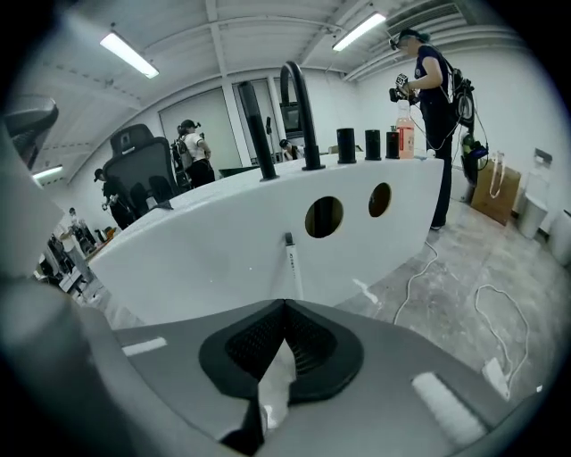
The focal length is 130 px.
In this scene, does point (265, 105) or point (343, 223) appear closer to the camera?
point (343, 223)

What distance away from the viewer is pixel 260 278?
31.9 cm

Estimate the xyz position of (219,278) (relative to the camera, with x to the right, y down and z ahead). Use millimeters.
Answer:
(-152, 110, 285)

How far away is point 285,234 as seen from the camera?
289 millimetres

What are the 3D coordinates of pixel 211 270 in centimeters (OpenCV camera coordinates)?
(-16.4, 8.9, 27.1)

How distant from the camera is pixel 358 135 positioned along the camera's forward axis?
2.86m

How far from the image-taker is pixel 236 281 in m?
0.30

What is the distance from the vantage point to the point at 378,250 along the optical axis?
43.9cm

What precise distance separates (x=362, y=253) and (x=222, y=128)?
11.259 feet

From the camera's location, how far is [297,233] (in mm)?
298

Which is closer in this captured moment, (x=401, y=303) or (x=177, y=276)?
(x=177, y=276)

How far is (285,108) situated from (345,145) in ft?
11.28

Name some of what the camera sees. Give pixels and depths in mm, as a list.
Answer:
- black faucet (306,109): 219 mm
- tub wall (205,251): 249 mm

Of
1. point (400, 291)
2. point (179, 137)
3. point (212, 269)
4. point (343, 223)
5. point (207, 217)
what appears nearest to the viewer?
point (207, 217)

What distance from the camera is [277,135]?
270.4 cm

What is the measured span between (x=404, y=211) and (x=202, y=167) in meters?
2.08

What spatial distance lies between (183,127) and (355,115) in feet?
12.35

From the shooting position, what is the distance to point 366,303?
1.634ft
